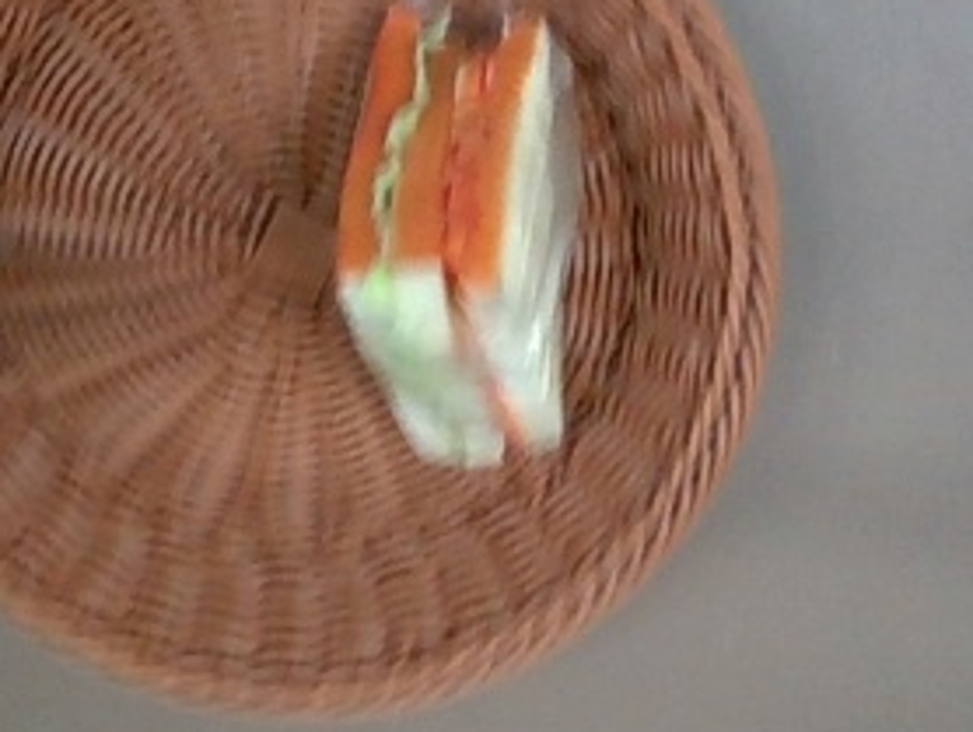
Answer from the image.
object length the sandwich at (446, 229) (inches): 6
